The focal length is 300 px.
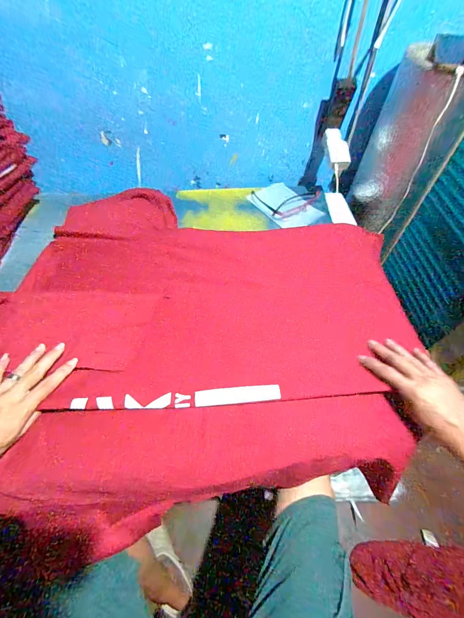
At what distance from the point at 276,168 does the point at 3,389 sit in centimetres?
78.1

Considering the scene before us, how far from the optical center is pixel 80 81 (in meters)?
0.644

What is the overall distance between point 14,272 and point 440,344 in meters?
1.045

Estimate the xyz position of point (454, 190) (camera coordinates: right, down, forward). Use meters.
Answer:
(0.537, -0.286, 0.717)

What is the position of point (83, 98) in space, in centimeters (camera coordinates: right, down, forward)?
(-33.3, -47.1, 66.5)

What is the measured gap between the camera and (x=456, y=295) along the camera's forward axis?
71.3cm

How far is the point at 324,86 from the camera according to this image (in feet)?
2.203

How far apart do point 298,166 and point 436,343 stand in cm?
59.3

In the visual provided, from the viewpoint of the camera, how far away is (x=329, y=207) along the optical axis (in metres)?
0.761

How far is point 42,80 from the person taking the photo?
2.059 feet

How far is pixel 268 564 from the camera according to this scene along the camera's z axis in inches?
20.49

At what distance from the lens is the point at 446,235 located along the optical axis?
0.741 m

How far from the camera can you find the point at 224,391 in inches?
18.63

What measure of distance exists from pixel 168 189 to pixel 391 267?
27.67 inches

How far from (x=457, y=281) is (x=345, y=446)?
1.580 feet

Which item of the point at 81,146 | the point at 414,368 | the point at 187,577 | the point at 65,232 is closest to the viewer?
the point at 414,368

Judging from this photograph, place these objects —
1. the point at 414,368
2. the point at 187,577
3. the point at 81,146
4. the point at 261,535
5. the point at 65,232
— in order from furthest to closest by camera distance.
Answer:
1. the point at 187,577
2. the point at 81,146
3. the point at 65,232
4. the point at 261,535
5. the point at 414,368

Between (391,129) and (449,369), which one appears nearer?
(391,129)

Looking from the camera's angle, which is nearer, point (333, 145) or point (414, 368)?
point (414, 368)

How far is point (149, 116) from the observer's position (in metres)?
0.700

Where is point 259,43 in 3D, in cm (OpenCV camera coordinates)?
(5.7, -55.9, 62.4)

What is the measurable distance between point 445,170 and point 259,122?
1.548ft

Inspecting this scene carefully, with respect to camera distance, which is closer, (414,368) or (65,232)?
(414,368)
